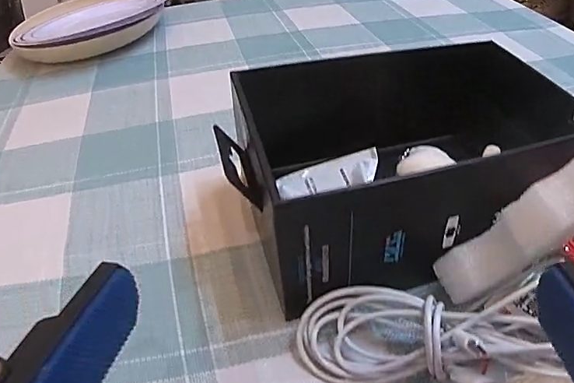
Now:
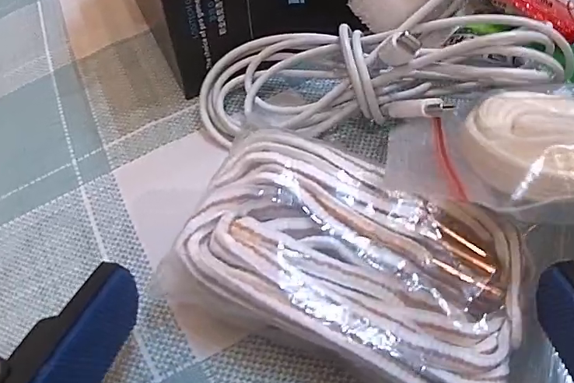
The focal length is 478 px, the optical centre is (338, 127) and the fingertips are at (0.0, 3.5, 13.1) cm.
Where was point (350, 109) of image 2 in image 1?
[421, 368]
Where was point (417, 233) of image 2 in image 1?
out of view
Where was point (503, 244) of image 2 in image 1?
out of view
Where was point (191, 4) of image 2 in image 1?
[303, 259]
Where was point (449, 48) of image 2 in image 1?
[504, 346]
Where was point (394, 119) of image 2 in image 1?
[453, 381]
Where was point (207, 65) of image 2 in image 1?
[308, 301]
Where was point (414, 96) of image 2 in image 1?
[470, 373]
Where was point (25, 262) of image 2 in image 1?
out of view
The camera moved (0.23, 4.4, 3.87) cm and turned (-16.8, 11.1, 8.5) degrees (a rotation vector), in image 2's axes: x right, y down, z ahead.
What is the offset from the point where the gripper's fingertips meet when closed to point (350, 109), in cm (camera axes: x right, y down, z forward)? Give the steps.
Same point in image 1: (421, 368)
Lens distortion: too large to triangulate
Depth ≈ 16.1 cm
Right of the camera = (x - centre x) · depth / focal length = (350 - 338) · 16.1 / 478 = 0.4 cm
Down from the camera = (y - centre y) · depth / focal length = (109 - 127) · 16.1 / 478 = -0.6 cm
Offset = (right, down, depth) - fingertips = (0.4, -0.6, 16.1) - (0.0, 3.5, 13.1) = (0.4, -4.1, 3.0) cm
Would closing now pinch that exact spot? no
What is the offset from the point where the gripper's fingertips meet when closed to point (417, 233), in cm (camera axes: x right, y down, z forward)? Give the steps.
Same point in image 1: out of view, so can't triangulate
Depth ≈ 11.5 cm
Right of the camera = (x - centre x) · depth / focal length = (417 - 338) · 11.5 / 478 = 1.9 cm
Down from the camera = (y - centre y) · depth / focal length = (233 - 127) · 11.5 / 478 = 2.6 cm
Offset = (right, down, depth) - fingertips = (1.9, 2.6, 11.5) - (0.0, 3.5, 13.1) = (1.9, -0.9, -1.6) cm
Would closing now pinch that exact spot? maybe
